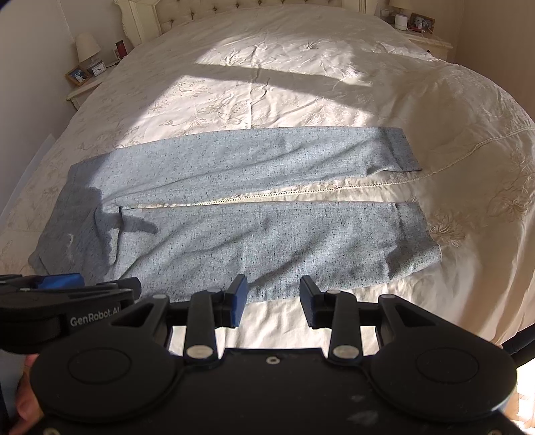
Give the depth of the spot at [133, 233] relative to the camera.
430 millimetres

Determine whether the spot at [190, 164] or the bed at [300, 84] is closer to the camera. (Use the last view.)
The spot at [190, 164]

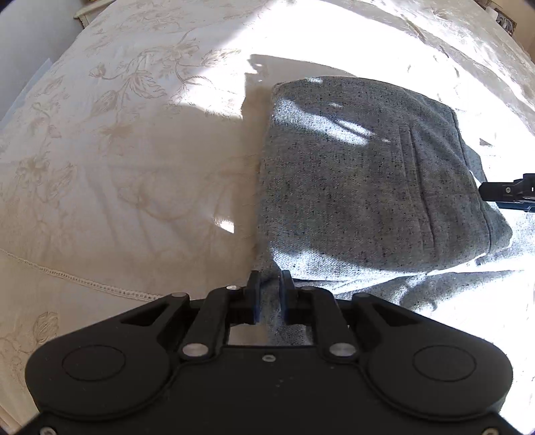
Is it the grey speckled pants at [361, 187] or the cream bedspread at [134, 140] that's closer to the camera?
The grey speckled pants

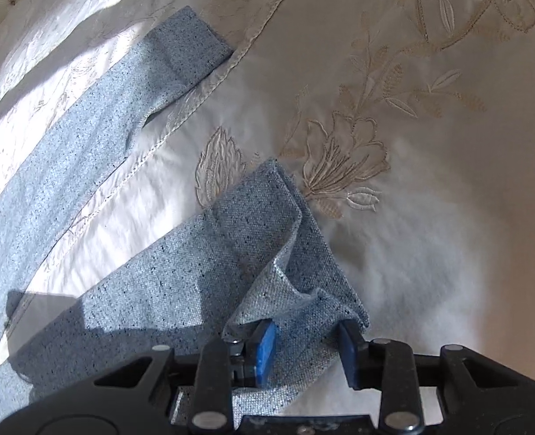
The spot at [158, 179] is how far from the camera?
249 millimetres

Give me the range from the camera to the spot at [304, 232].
171 millimetres

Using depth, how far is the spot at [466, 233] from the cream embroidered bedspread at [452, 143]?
45 millimetres

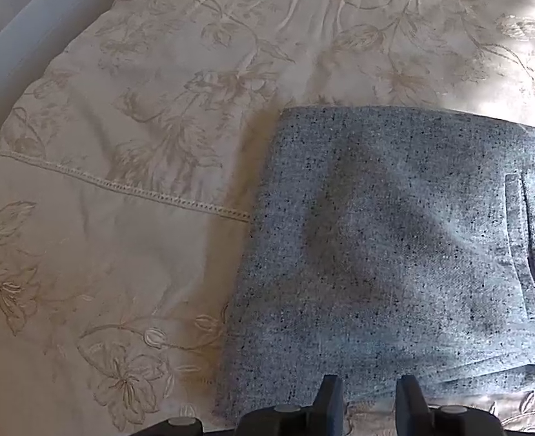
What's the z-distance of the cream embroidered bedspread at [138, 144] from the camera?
426 millimetres

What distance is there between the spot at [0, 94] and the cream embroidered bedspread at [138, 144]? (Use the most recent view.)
911 millimetres

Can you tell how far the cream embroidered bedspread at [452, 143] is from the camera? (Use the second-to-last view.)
141 millimetres

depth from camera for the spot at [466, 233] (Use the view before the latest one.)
139 millimetres

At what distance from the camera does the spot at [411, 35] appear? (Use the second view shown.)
348 millimetres

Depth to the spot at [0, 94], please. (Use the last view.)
1077 millimetres

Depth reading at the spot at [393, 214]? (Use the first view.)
410 millimetres

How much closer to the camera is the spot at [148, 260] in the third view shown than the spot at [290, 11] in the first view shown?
912 millimetres

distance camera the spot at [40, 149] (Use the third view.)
354 millimetres

